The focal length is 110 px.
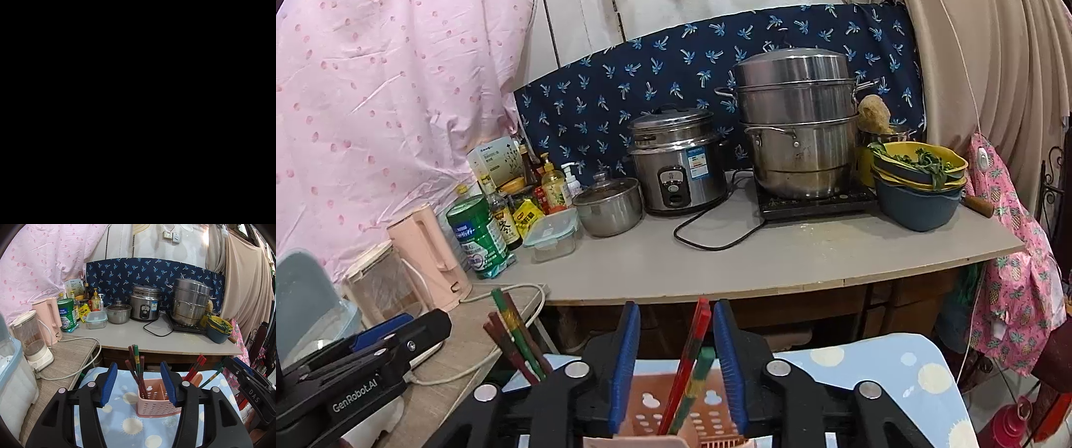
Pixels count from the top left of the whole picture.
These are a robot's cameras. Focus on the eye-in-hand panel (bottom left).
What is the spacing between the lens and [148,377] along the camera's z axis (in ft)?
1.382

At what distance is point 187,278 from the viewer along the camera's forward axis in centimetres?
58.2

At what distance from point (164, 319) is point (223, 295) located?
2.372 ft

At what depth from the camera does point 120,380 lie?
400 millimetres

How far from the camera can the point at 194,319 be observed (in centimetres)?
66.4

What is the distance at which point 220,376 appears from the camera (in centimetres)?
40.3

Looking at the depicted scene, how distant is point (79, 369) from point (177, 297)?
701 mm

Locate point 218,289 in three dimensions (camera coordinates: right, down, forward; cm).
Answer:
(81.7, -47.4, 77.2)

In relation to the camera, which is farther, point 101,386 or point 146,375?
point 146,375

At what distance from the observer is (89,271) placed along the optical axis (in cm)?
85.2

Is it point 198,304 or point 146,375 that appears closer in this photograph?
point 146,375

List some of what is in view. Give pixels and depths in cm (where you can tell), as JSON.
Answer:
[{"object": "chopsticks", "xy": [137, 367], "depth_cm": 21.4}, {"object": "navy cloth", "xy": [151, 274], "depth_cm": 84.8}, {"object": "perforated holder", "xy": [156, 403], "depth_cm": 20.8}, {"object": "light blue cloth", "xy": [120, 427]}]

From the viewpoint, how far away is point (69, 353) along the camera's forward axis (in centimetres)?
40.9

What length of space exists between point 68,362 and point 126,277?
86.0 centimetres

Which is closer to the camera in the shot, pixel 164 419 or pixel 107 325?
pixel 164 419

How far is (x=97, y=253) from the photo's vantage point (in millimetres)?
822

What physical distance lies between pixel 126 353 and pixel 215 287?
1049 millimetres

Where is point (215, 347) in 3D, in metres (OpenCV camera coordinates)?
(0.522, 0.084, 0.575)
